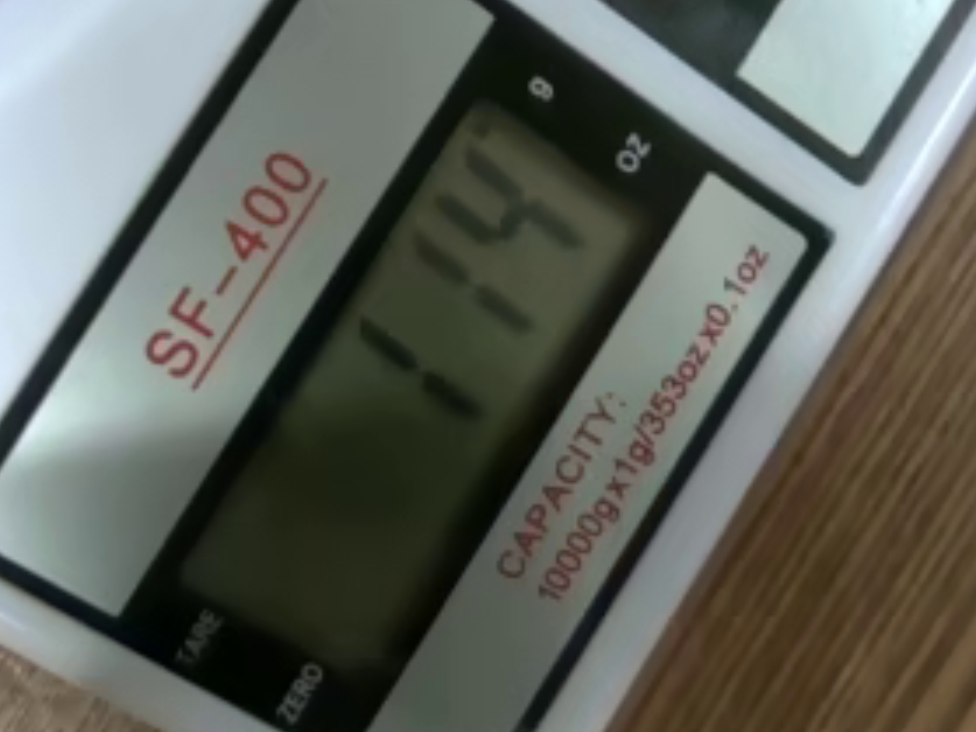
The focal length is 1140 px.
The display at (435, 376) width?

From the image, the width of the display at (435, 376) is estimated at 0.022 meters.

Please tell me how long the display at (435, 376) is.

The physical length of the display at (435, 376) comes to roughly 0.051 meters.

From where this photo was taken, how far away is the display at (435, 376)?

The display at (435, 376) lies at roughly 0.105 meters from the camera.

